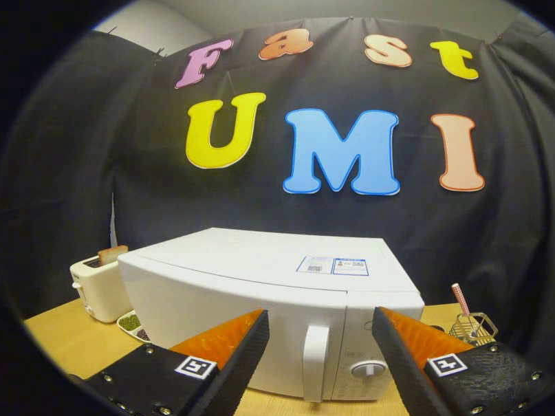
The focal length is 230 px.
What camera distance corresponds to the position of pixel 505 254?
393 millimetres

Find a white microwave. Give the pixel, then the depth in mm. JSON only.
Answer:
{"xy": [261, 297], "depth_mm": 181}

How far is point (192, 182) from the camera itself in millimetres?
775

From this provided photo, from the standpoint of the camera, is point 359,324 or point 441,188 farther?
point 441,188

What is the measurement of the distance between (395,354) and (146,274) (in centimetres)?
26.0

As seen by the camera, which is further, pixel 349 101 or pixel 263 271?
pixel 349 101

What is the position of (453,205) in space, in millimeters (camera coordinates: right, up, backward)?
(504, 19, -509)

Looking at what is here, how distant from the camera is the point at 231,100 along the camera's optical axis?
2.468ft

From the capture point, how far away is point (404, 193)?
566 millimetres

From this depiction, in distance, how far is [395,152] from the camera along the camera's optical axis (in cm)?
57.2

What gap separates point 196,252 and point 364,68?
2.671ft

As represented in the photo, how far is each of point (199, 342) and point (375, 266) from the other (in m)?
0.21

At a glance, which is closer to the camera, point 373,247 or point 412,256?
point 373,247

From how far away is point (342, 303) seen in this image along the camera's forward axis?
6.51 inches

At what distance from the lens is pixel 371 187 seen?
59.6 centimetres

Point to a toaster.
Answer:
(98, 287)

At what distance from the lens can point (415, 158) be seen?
55.4 centimetres

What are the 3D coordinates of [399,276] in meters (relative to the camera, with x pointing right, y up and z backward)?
(0.128, -0.083, -0.203)

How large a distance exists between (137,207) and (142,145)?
1.044ft
